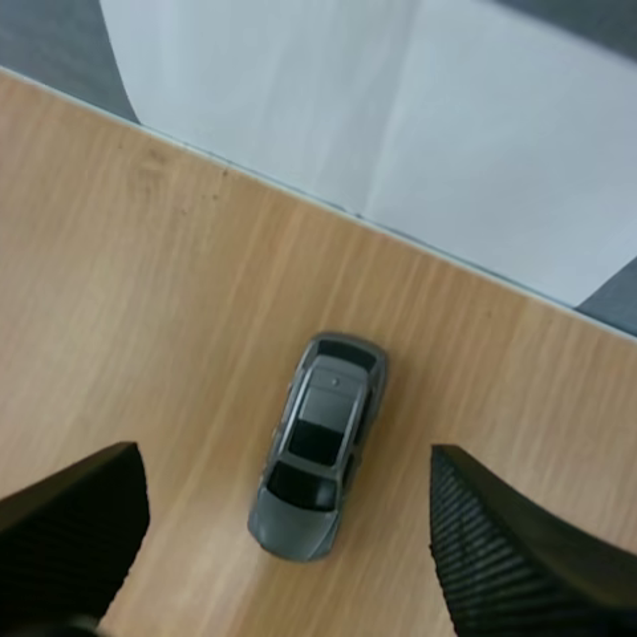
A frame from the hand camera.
Quick check: width of the small grey toy car?
1.0 inches
how long the small grey toy car in real life
2.6 inches
What's the camera's distance to the small grey toy car?
5.5 inches
